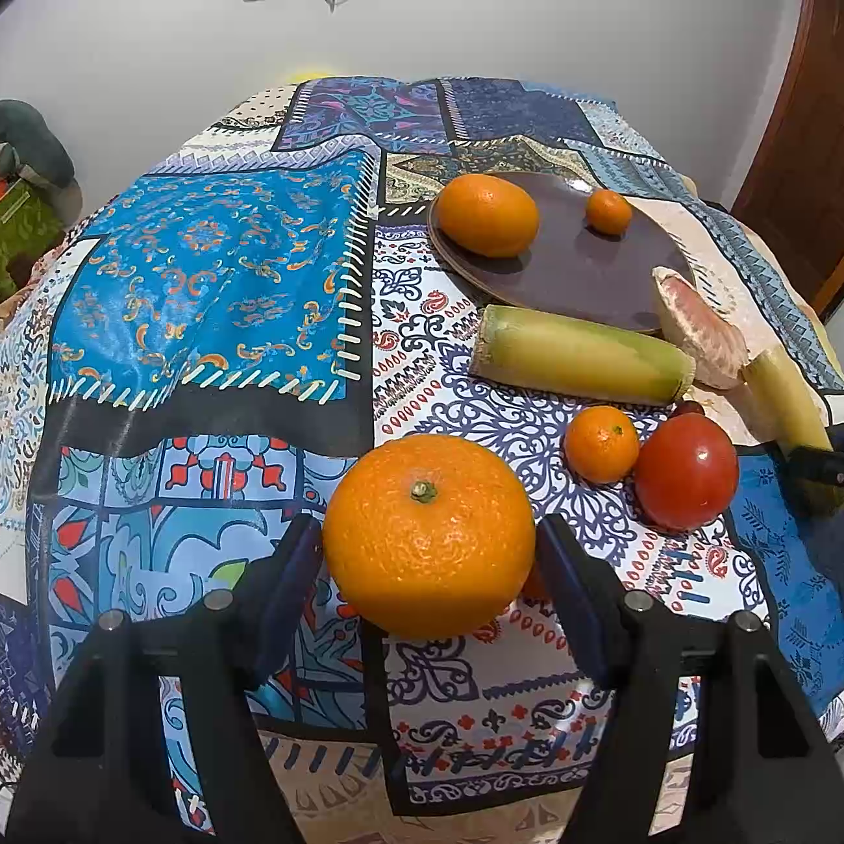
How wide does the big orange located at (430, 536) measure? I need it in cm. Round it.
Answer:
For the big orange located at (430, 536), the width is 6 centimeters.
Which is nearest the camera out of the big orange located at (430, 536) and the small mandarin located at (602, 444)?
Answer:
When the big orange located at (430, 536) and the small mandarin located at (602, 444) are compared by distance to the camera, the closer is the big orange.
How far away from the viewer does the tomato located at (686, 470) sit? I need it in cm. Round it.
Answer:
In this image, the depth of the tomato located at (686, 470) is roughly 13 centimeters.
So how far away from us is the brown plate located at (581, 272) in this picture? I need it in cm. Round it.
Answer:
In camera coordinates, the brown plate located at (581, 272) has a depth of 24 centimeters.
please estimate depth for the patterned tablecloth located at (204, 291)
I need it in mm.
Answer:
The patterned tablecloth located at (204, 291) lies at roughly 207 millimeters from the camera.
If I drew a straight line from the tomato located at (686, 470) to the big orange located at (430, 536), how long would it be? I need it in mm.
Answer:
A straight line from the tomato located at (686, 470) to the big orange located at (430, 536) would be 103 millimeters long.
